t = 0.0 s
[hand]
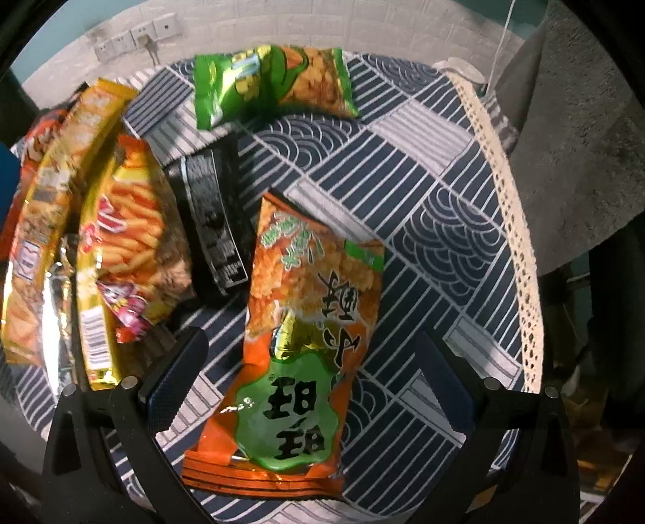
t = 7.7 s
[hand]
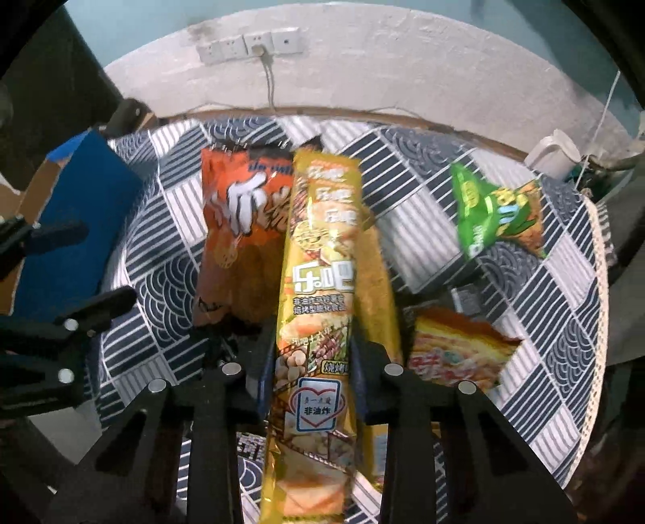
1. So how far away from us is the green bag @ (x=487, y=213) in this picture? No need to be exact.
It's 6 in away.
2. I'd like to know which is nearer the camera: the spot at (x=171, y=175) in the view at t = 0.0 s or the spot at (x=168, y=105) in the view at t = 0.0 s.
the spot at (x=171, y=175) in the view at t = 0.0 s
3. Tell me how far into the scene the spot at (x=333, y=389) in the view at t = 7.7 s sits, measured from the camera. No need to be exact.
Its depth is about 4 in.
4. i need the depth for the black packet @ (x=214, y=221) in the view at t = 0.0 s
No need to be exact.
5 in or so.
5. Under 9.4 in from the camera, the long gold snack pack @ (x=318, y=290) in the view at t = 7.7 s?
yes
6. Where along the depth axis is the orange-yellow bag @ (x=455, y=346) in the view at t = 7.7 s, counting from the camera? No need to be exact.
Roughly 5 in.
